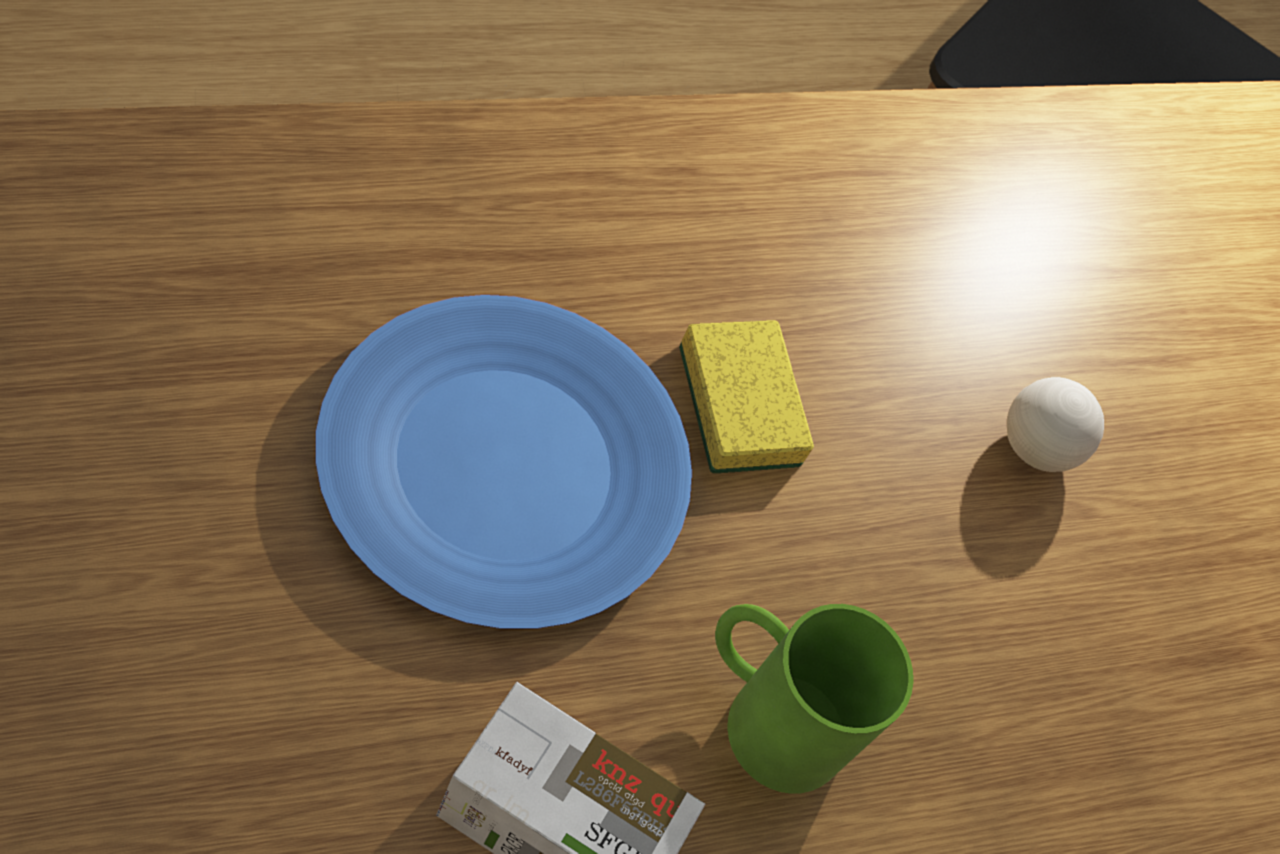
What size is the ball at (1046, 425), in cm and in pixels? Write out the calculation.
Physical span ≈ 6.4 cm
Opposite edges: (1007, 425), (1103, 425)
Apparent span = 1103 − 1007 = 96 px
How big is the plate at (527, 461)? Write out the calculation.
Physical span ≈ 24.2 cm
Opposite edges: (316, 461), (689, 461)
Apparent span = 689 − 316 = 373 px
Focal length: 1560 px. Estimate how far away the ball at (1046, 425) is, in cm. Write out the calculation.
Distance = focal length × physical span ÷ apparent span = 1560 × 6.4 ÷ 96 = 104.0 cm
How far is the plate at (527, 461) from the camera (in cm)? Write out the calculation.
Distance = focal length × physical span ÷ apparent span = 1560 × 24.2 ÷ 373 = 101.2 cm
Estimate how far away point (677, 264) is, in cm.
113.8
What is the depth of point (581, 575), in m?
0.98
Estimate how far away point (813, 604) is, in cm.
102.4
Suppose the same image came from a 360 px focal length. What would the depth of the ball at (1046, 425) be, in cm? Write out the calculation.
Distance = focal length × physical span ÷ apparent span = 360 × 6.4 ÷ 96 = 24.0 cm
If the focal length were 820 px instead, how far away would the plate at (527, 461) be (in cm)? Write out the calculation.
Distance = focal length × physical span ÷ apparent span = 820 × 24.2 ÷ 373 = 53.2 cm
